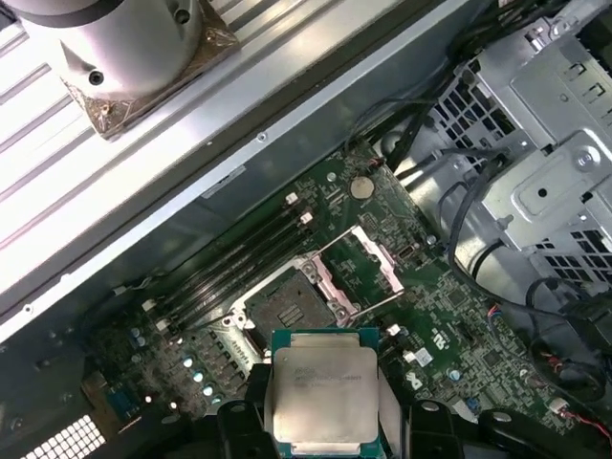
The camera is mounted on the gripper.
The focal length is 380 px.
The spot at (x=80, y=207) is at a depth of 0.36 m.
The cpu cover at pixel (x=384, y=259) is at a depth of 0.32 m.
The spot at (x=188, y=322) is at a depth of 0.32 m.
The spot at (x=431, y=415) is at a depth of 0.11 m.
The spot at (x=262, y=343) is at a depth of 0.32 m.
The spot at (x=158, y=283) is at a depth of 0.32 m.
